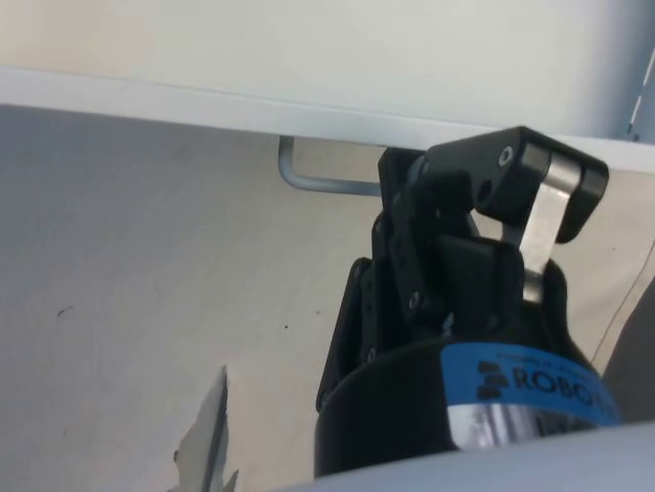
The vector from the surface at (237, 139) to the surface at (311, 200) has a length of 85 mm.
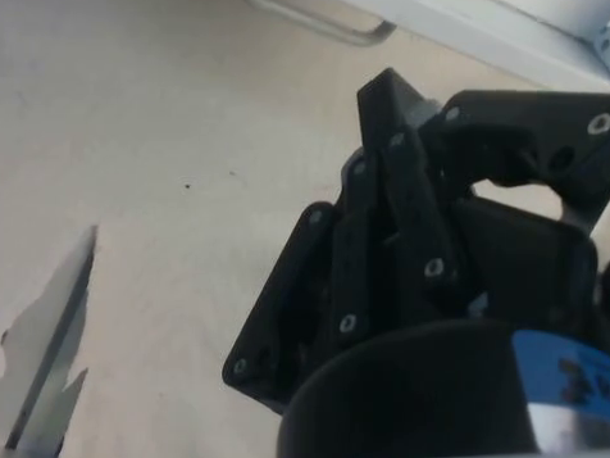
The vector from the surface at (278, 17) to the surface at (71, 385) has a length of 311 mm.
